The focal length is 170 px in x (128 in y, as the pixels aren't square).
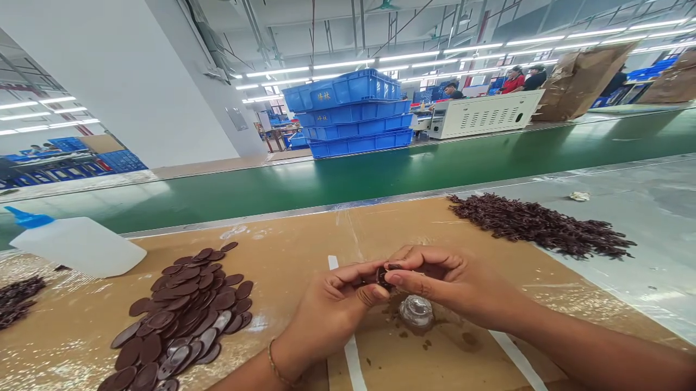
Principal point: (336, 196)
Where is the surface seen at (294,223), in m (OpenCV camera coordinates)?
(-0.106, 0.089, 0.426)

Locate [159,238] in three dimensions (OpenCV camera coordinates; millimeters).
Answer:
(-461, 144, 439)

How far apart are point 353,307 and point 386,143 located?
3.415 feet

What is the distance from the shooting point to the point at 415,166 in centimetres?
124.4

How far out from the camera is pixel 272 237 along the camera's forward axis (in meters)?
0.387

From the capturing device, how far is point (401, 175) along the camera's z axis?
1.293 metres

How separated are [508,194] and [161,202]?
2358 mm

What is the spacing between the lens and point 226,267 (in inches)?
12.92

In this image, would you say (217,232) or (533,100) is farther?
(533,100)

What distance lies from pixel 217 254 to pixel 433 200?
20.83 inches

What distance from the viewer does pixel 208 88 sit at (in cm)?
115.1

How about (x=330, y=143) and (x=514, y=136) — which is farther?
(x=514, y=136)

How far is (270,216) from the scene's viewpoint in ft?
1.532

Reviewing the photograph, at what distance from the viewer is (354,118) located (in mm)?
780

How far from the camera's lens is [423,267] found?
0.657ft

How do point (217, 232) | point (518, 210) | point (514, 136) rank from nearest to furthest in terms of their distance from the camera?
point (518, 210), point (217, 232), point (514, 136)

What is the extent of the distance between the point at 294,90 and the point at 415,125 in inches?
32.38

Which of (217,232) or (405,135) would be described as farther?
(405,135)

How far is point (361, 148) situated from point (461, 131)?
62.8 centimetres

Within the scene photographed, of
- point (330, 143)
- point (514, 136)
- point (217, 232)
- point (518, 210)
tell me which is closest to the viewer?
point (518, 210)

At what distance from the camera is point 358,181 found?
4.187 ft

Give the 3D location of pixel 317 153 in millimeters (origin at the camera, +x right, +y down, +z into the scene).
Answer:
(-111, -332, 985)

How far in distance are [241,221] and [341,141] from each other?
0.733 meters
